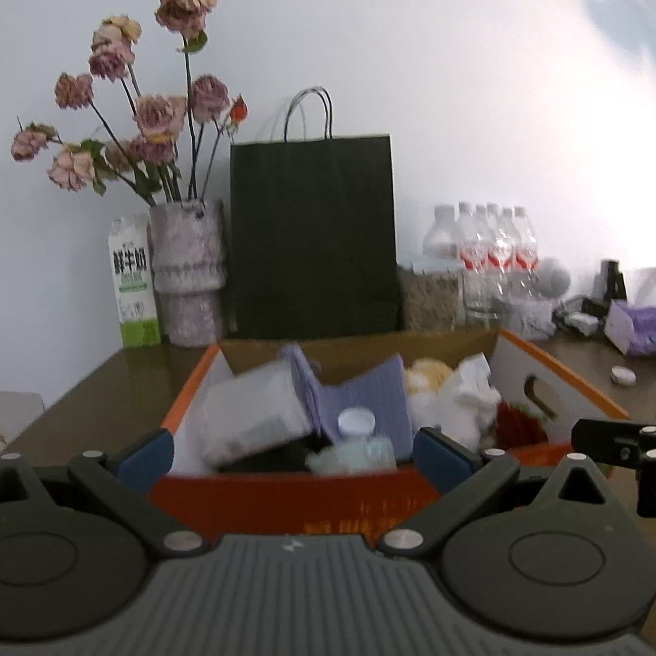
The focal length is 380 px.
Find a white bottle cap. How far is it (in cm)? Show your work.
Location: (357, 422)
Opposite edges: (337, 423), (375, 423)
Apparent span = 375 − 337 = 38 px
Actual span ≈ 3.0 cm
Distance from the camera = focal length × actual span ÷ apparent span = 380 × 3.0 ÷ 38 = 30.0 cm
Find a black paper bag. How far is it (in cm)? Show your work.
Location: (312, 228)
Opposite edges: (231, 222), (393, 212)
Apparent span = √((393 − 231)² + (222 − 212)²) = 162 px
Actual span ≈ 24.8 cm
Distance from the camera = focal length × actual span ÷ apparent span = 380 × 24.8 ÷ 162 = 58.2 cm
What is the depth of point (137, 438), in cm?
35.7
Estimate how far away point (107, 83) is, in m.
0.576
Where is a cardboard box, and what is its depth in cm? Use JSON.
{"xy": [214, 504], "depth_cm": 19.1}
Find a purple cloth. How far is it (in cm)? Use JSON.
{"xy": [379, 390], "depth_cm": 31.5}
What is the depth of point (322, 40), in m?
0.546
